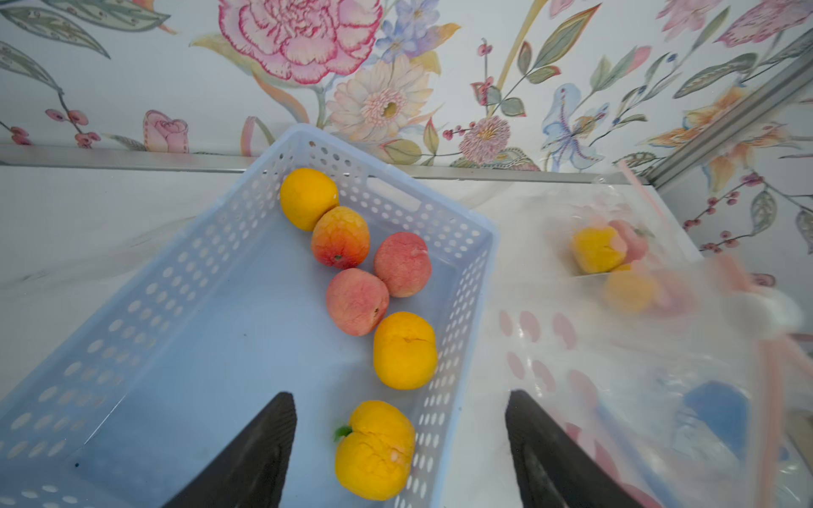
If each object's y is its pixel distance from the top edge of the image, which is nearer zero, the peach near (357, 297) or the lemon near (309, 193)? the lemon
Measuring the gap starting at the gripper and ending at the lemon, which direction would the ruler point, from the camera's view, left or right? left
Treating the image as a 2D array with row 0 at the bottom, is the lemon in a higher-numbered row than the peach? yes
